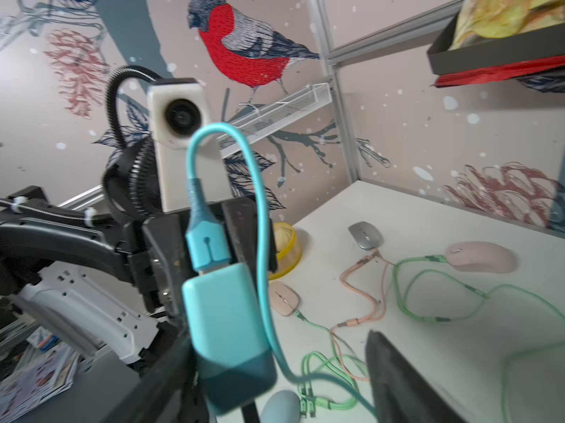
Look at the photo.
Query: Depth difference? the point at (305, 369) vs. the point at (267, 359).
Result: around 356 mm
Query: Depth difference? the point at (51, 352) vs. the point at (549, 210).
Result: around 247 mm
Query: Depth difference? the point at (307, 111) vs. the point at (475, 151).
Result: around 141 mm
Query: How far from the point at (549, 210) is the point at (51, 352)?
Result: around 1365 mm
Query: Please report the distance between the lens and the point at (546, 407).
Result: around 304 mm
Query: How far is the point at (267, 359) to the point at (475, 151)?
Result: around 691 mm
